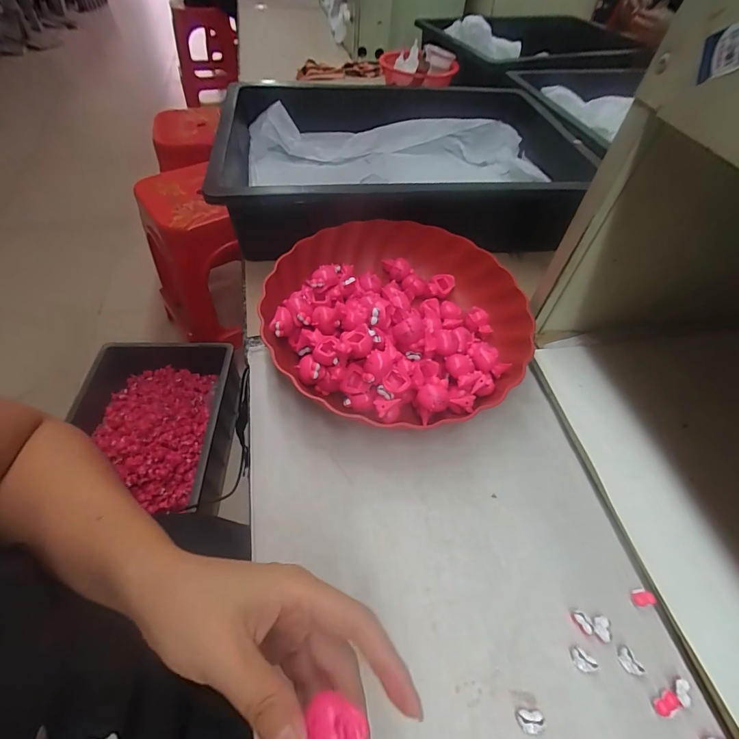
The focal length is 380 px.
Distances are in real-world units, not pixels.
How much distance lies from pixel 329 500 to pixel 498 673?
148mm

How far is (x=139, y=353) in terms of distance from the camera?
1.09 metres

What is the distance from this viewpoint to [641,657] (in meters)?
0.24

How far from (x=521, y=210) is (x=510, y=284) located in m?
0.12

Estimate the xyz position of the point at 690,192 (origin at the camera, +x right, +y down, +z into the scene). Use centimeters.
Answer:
(26.3, -14.5, 31.2)

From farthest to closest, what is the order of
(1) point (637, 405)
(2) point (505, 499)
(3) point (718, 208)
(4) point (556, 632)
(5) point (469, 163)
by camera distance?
(5) point (469, 163) → (1) point (637, 405) → (3) point (718, 208) → (2) point (505, 499) → (4) point (556, 632)

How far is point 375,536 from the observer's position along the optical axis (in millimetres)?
271

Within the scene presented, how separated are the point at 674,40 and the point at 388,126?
45.8 centimetres

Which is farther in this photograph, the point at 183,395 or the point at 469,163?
the point at 183,395

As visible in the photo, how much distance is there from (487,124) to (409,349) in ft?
1.65

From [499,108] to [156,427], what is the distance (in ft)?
3.34

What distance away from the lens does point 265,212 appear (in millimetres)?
390

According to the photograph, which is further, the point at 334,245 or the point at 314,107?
the point at 314,107

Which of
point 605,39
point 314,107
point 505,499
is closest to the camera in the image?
point 505,499

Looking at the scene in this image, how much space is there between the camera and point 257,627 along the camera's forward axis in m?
0.17

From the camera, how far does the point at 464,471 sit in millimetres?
311

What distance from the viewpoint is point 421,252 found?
0.42 m

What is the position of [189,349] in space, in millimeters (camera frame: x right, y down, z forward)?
(-520, -58, 1104)

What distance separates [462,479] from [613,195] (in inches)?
9.22

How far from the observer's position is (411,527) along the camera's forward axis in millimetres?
278

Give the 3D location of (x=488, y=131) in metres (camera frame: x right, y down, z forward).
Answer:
(0.193, -0.387, 0.620)

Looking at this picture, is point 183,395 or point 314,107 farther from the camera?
point 183,395

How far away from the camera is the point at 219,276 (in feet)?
4.79
